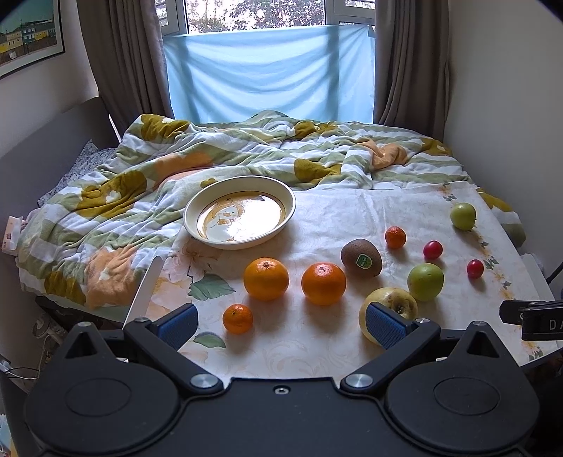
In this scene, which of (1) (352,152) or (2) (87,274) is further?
(1) (352,152)

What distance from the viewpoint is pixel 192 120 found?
1543mm

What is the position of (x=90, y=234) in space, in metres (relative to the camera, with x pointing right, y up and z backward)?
(-0.669, 0.041, -0.740)

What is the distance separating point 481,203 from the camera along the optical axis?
45.6cm

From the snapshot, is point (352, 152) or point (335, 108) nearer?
point (352, 152)

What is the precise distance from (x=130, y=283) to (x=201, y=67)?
1385 millimetres

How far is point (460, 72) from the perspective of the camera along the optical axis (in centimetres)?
90.8

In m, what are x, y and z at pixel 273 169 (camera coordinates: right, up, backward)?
(-0.029, 0.267, -0.888)

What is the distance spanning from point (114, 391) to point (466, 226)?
0.53 meters

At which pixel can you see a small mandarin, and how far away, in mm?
(238, 318), 297 mm

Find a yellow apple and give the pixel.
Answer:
[391,304]

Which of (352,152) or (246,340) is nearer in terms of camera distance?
(246,340)

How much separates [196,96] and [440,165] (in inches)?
57.80

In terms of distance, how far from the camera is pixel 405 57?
41.16 inches

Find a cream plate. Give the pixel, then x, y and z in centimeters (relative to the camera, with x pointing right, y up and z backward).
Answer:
(288, 208), at (1.3, 6.5, -45.2)

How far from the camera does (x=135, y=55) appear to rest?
101.7 centimetres

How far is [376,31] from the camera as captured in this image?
1.01 m

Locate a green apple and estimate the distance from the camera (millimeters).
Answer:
[426, 282], 300 millimeters

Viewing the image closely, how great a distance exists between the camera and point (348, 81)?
135.7 centimetres

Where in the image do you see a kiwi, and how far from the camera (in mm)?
[361, 257], 341 mm

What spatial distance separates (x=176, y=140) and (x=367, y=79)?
120.1cm

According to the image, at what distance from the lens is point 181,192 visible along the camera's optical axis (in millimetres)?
831

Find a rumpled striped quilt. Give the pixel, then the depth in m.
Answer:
(141,197), 0.921 m
